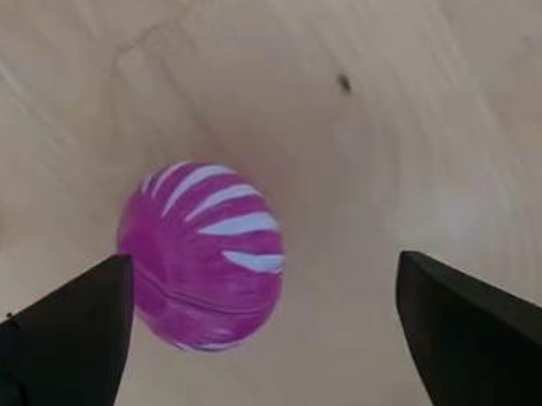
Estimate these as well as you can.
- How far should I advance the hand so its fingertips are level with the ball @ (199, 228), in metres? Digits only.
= 0.019
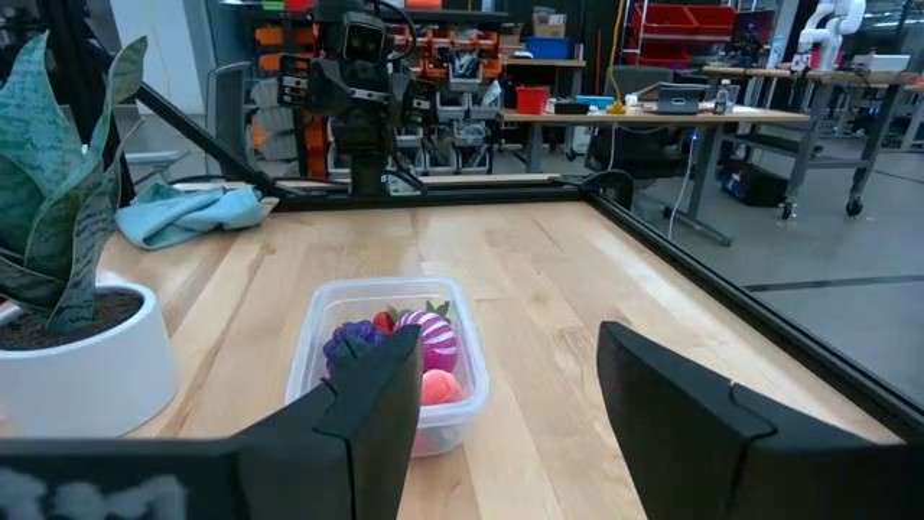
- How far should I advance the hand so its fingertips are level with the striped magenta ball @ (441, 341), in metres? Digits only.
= 0.199
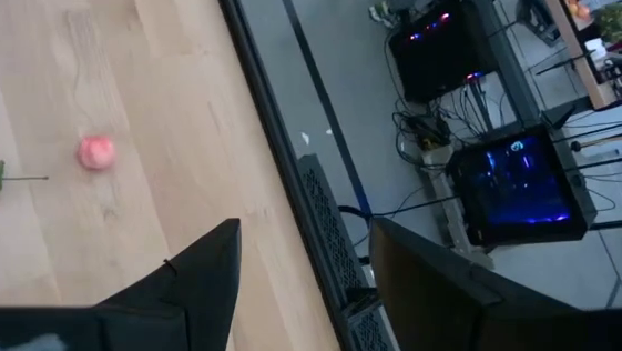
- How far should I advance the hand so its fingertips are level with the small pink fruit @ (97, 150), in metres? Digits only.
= 0.194
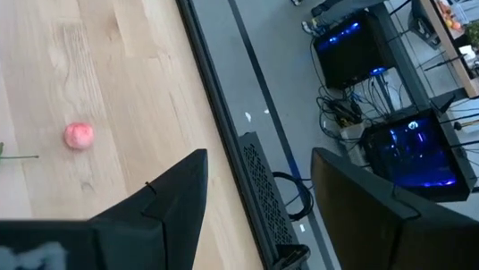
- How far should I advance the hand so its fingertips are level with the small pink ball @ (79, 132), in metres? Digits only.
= 0.184
